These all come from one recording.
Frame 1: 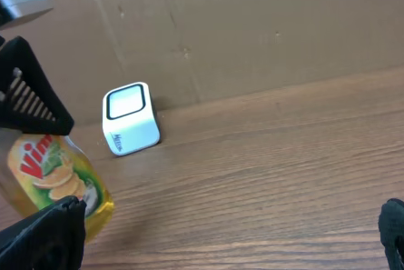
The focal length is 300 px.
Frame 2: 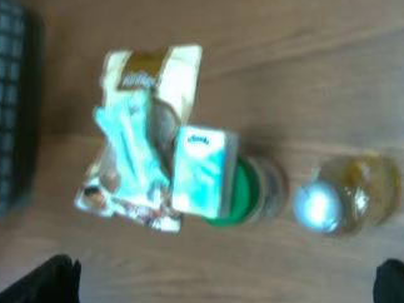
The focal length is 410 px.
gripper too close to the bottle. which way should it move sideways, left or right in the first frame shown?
right

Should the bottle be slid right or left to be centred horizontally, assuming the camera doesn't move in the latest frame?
left

